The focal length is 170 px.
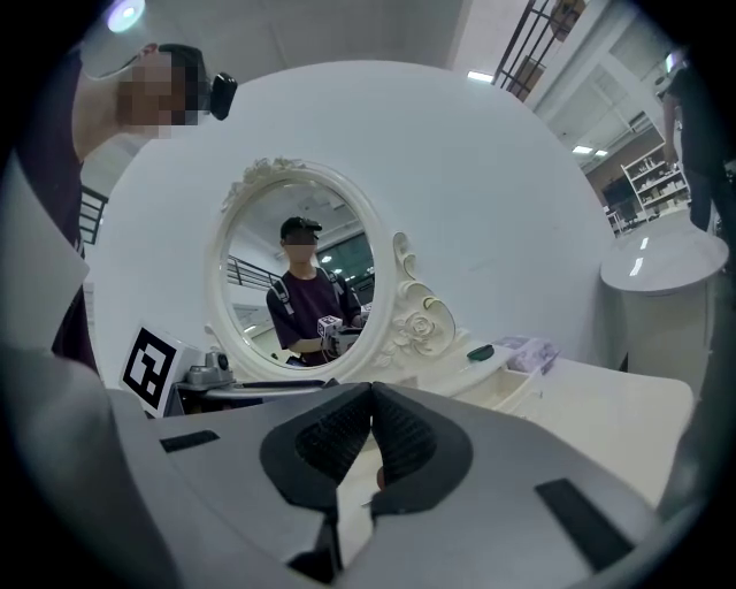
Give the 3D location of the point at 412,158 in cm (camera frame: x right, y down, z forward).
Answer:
(12.8, -45.0, 46.4)

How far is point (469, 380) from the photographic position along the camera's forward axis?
0.850ft

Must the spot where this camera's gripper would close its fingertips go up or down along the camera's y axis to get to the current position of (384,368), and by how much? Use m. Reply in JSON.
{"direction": "down", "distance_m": 0.115}

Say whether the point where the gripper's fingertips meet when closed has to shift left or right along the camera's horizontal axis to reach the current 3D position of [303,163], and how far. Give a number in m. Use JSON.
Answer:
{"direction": "left", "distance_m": 0.204}

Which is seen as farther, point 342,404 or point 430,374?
point 430,374

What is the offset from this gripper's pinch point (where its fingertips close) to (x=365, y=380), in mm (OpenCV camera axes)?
(-11, 143, 282)

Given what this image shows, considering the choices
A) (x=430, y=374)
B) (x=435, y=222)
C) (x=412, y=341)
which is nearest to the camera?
(x=430, y=374)

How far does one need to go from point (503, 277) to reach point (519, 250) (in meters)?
0.131

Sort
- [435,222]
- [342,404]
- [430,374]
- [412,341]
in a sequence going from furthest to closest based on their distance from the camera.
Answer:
1. [435,222]
2. [412,341]
3. [430,374]
4. [342,404]

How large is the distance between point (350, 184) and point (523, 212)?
0.613m

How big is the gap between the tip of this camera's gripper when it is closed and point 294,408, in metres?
0.048

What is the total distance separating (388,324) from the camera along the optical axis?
0.392m

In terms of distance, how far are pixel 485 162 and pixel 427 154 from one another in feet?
0.810

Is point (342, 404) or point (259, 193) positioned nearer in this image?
point (342, 404)

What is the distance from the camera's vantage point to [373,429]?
0.335 ft

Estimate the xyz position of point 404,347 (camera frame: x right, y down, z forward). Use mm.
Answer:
(74, 118, 395)

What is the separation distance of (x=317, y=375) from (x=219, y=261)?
1.514 feet

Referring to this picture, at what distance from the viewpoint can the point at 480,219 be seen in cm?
46.1

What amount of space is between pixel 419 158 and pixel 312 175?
0.344m

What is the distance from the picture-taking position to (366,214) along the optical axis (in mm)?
417

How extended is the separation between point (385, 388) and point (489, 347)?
310 millimetres

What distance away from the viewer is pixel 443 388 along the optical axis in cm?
27.1

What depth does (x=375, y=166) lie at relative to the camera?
1.485ft

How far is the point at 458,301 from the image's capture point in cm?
43.7

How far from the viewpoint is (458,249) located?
0.449 m

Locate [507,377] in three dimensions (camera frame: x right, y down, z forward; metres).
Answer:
(0.250, 0.149, 0.257)

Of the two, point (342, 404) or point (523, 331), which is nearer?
point (342, 404)
